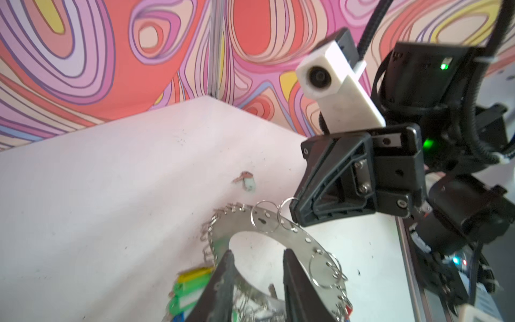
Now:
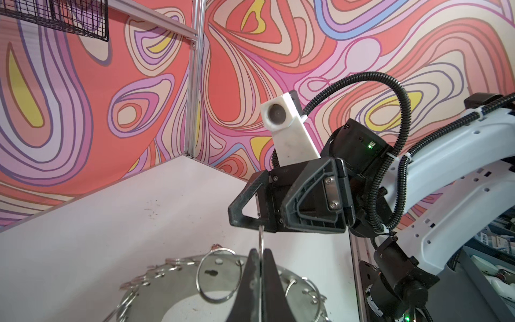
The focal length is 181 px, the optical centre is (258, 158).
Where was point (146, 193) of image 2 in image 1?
[173, 123]
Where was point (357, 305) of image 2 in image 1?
[400, 241]
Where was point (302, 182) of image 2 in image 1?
moved
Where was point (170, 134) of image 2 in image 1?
[193, 69]
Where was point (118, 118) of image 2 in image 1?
[139, 39]
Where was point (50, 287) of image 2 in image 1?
[90, 187]
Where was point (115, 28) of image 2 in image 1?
out of view
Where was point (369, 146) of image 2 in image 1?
moved
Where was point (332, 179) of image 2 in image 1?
moved
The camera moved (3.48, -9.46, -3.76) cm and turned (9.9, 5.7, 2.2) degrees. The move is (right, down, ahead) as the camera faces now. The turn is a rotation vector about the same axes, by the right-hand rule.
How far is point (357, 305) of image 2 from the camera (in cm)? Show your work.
Match in image 1: (400, 241)
Lens distortion: small, but non-square pixels can throw off triangulation
Depth by eye ≈ 39.6 cm
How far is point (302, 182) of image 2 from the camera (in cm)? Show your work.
Match in image 1: it moved, so can't triangulate
Depth by eye ≈ 15.4 cm
